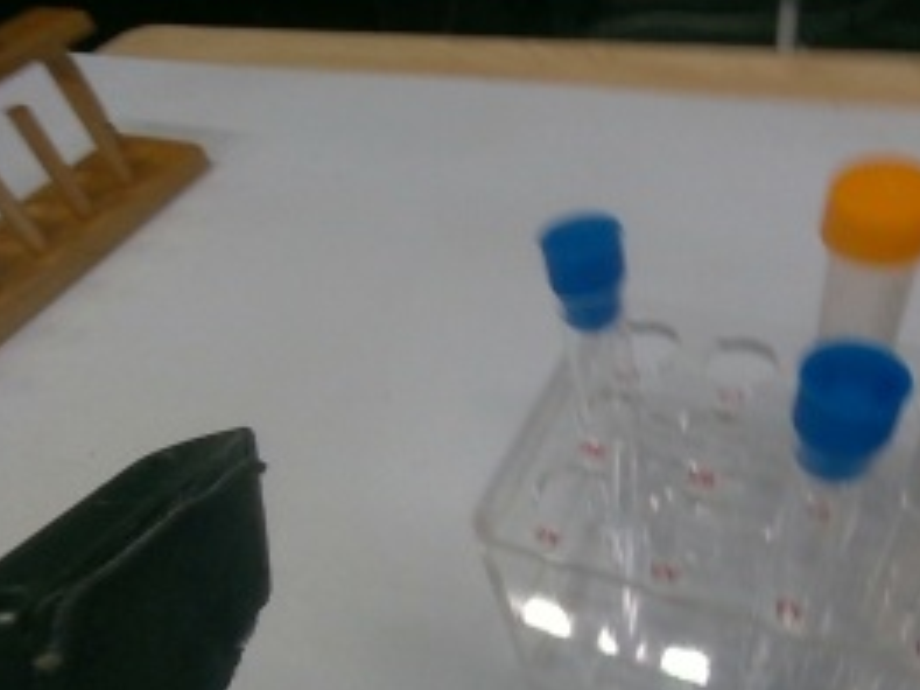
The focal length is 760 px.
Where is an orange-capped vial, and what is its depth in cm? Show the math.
Location: (886, 190)
Endpoints: (825, 239), (917, 260)
Size in pixels = sqrt((917 - 825)^2 + (260 - 239)^2) = 94 px
Real size: about 1.6 cm
Distance = focal length * real size / size in pixels = 760 * 1.6 / 94 = 12.9 cm
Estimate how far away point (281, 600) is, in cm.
23.7
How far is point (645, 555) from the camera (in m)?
0.15
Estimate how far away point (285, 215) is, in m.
0.39
